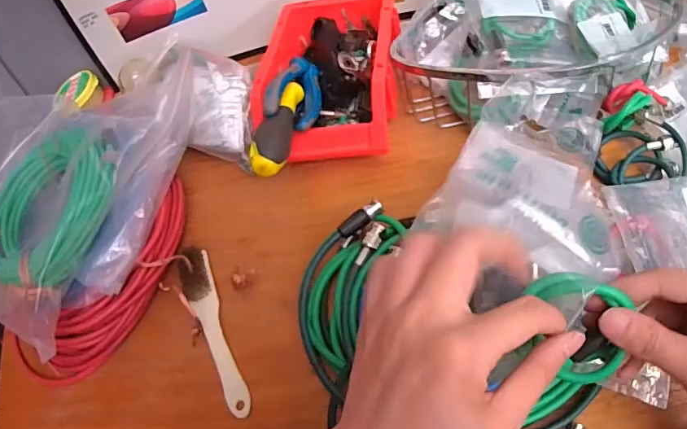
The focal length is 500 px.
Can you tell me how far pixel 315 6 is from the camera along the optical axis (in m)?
0.504

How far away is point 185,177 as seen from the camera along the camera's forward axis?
51.7 centimetres

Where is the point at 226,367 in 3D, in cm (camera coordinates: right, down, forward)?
(-10.0, 12.3, 39.4)

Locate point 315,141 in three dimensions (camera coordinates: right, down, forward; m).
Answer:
(-0.026, -0.064, 0.442)

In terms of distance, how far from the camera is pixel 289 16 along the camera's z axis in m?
0.504

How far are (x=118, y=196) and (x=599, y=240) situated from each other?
1.243ft

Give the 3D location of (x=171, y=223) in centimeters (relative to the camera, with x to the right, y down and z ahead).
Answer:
(-16.5, 0.6, 45.7)

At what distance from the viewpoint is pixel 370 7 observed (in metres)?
0.498

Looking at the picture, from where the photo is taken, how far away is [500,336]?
196mm

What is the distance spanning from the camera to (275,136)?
1.359ft

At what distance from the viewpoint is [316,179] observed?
1.555 feet

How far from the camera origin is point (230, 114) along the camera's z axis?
19.29 inches

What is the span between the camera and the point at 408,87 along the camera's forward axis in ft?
1.543
